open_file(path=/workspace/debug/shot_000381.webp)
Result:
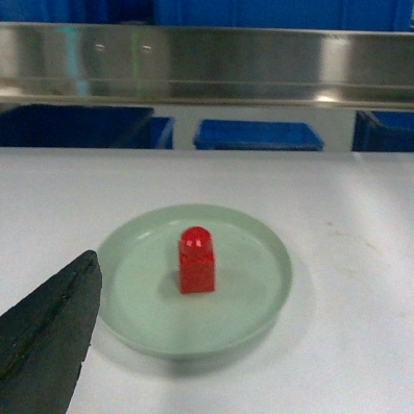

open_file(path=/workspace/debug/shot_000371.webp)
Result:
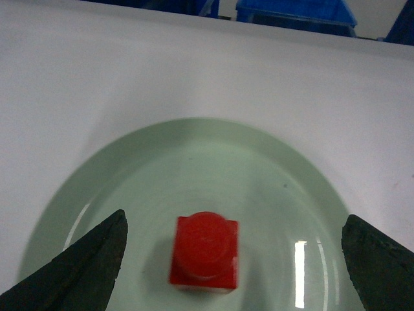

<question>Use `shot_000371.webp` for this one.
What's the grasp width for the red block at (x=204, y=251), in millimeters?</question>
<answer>Probably around 27mm.</answer>
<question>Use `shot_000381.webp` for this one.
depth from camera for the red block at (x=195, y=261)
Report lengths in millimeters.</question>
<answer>341mm.</answer>
